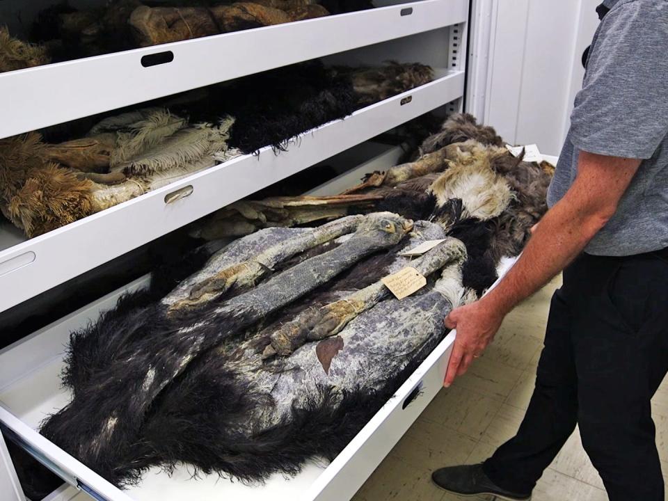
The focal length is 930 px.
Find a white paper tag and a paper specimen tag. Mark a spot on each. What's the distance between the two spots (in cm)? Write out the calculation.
White paper tag: at (422, 248), depth ≈ 210.1 cm
Paper specimen tag: at (405, 282), depth ≈ 195.9 cm
Offset in the image plane ≈ 8.8 cm
Depth offset = 210.1 - 195.9 = 14.2 cm
Distance = √(offset in the image plane² + depth offset²) = √(8.8² + 14.2²) = 16.7 cm
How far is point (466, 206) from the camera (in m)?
2.358
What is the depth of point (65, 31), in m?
2.012
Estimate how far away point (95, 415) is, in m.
1.708
